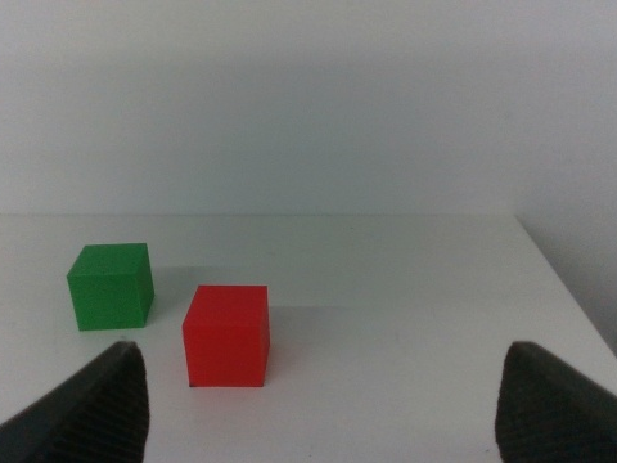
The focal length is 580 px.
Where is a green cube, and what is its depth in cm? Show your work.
Pixel: (109, 274)
Opposite edges: (108, 245), (112, 328)
Size in pixels = sqrt((112 - 108)^2 + (328 - 245)^2) = 83 px
True size ≈ 6.7 cm
Depth = focal length * true size / size in pixels = 580 * 6.7 / 83 = 46.8 cm
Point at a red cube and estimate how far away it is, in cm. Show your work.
Pixel: (228, 315)
Opposite edges: (226, 286), (226, 385)
Size in pixels = 385 - 286 = 99 px
True size ≈ 6.8 cm
Depth = focal length * true size / size in pixels = 580 * 6.8 / 99 = 39.8 cm
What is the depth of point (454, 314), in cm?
47.2
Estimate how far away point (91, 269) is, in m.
0.450
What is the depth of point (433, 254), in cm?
56.2
